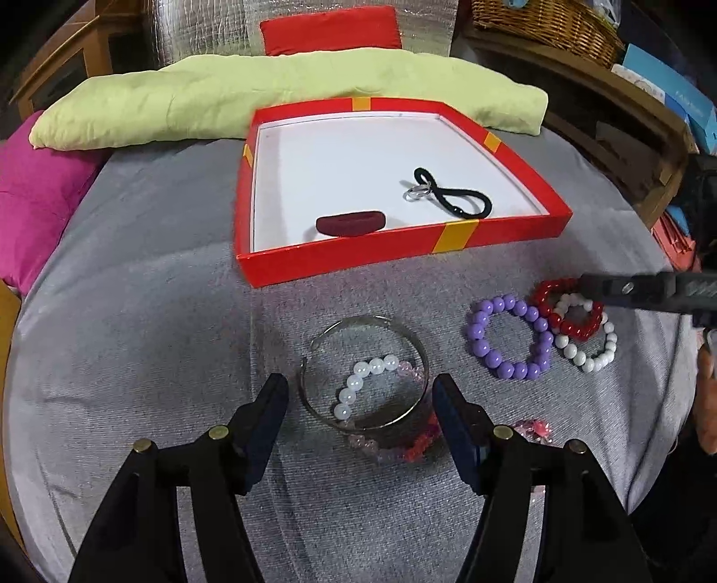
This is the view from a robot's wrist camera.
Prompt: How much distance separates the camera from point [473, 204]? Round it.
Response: About 20 centimeters.

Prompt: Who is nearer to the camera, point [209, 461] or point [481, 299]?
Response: Point [209, 461].

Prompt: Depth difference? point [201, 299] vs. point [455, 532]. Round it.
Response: About 6 centimeters.

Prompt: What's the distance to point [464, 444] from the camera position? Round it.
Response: About 7 centimeters.

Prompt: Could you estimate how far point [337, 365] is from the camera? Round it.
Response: About 14 centimeters.

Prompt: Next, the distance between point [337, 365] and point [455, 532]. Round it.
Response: About 11 centimeters.

